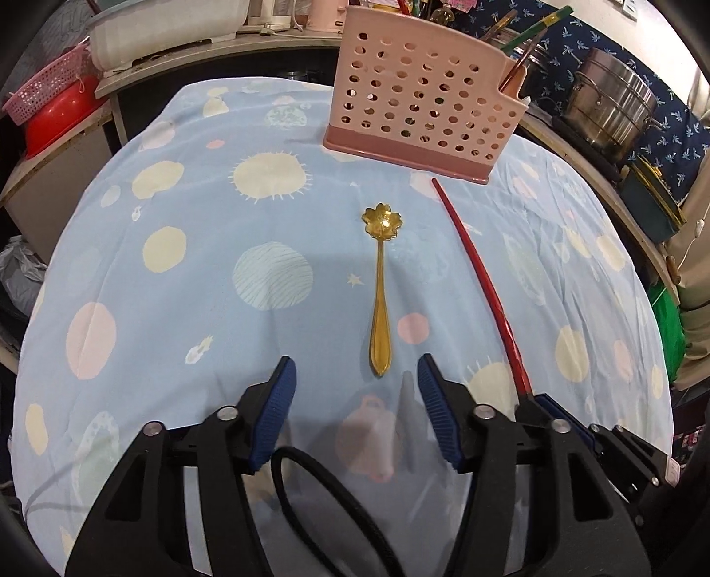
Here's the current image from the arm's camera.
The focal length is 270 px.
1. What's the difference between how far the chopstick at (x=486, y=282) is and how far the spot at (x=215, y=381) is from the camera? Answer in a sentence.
The depth gap between the spot at (x=215, y=381) and the farther chopstick at (x=486, y=282) is 6.5 centimeters.
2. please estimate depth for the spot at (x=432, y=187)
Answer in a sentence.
The distance from the camera to the spot at (x=432, y=187) is 23.5 centimeters.
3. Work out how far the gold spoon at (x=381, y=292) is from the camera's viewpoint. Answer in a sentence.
From where the picture was taken, the gold spoon at (x=381, y=292) is about 16.5 centimeters away.
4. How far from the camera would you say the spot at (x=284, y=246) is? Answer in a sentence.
The spot at (x=284, y=246) is at a depth of 17.0 centimeters.
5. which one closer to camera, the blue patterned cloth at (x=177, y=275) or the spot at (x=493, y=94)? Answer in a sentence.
Depth-wise, of the blue patterned cloth at (x=177, y=275) and the spot at (x=493, y=94), the nearer is the blue patterned cloth at (x=177, y=275).
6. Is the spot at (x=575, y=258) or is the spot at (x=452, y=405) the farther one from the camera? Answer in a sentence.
Given the spot at (x=575, y=258) and the spot at (x=452, y=405), the farther one from the lens is the spot at (x=575, y=258).
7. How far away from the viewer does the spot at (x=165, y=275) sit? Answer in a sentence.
The photo places the spot at (x=165, y=275) at a depth of 14.0 centimeters.
